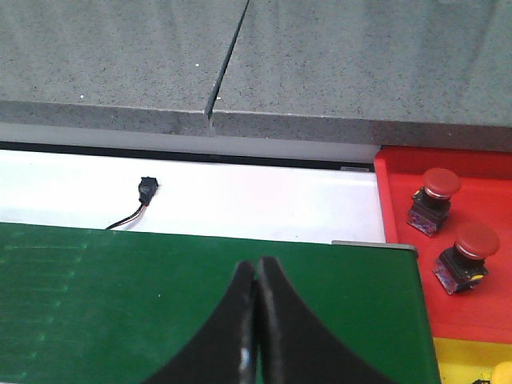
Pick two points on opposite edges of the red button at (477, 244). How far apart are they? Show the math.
Real size ≈ 3.6 cm
Edges: (477, 222), (477, 259)
Size in the image = 259 - 222 = 37 px
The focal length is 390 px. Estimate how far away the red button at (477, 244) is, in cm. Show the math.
Depth = focal length · real size / size in the image = 390 · 3.6 / 37 = 37.9 cm
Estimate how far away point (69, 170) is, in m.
0.56
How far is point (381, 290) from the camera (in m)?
0.34
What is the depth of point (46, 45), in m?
0.63
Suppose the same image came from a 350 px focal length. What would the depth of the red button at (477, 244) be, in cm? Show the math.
Depth = focal length · real size / size in the image = 350 · 3.6 / 37 = 34.1 cm
